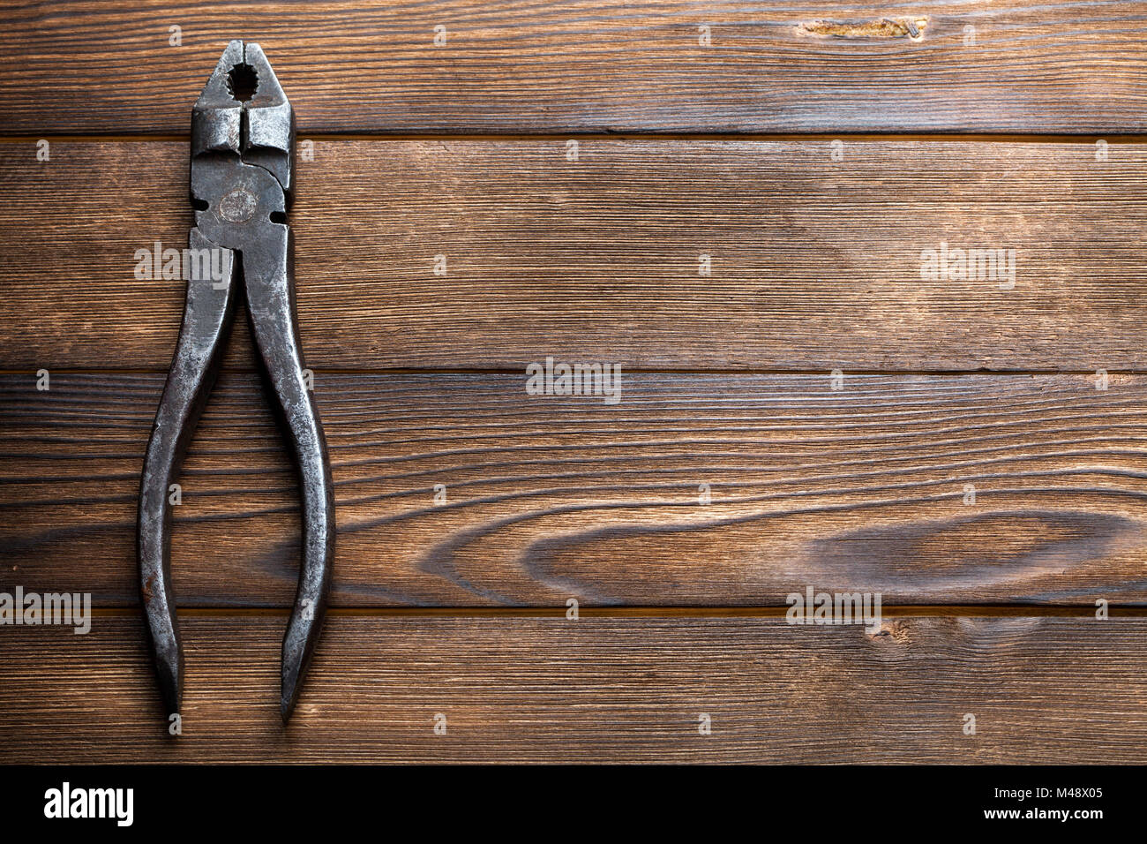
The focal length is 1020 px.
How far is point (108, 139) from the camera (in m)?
0.320
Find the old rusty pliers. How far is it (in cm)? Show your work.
Position in the image: (266, 281)
Opposite edges: (243, 46), (285, 717)
Span in the image = sqrt((285 - 243)^2 + (717 - 46)^2) = 672 px
True span ≈ 19.7 cm
Distance = focal length * true span / span in the image = 1020 * 19.7 / 672 = 29.9 cm
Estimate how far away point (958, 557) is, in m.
0.309
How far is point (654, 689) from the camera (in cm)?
30.4
